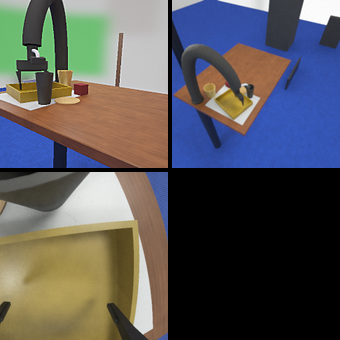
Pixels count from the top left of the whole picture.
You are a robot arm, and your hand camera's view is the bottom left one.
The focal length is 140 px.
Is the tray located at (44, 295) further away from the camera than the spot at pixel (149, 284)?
No.
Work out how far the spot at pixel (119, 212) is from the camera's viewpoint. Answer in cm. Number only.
14.5
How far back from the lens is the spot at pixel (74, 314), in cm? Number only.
15.5
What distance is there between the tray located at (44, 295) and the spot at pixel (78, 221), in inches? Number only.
3.5
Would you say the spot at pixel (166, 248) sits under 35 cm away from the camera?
Yes.
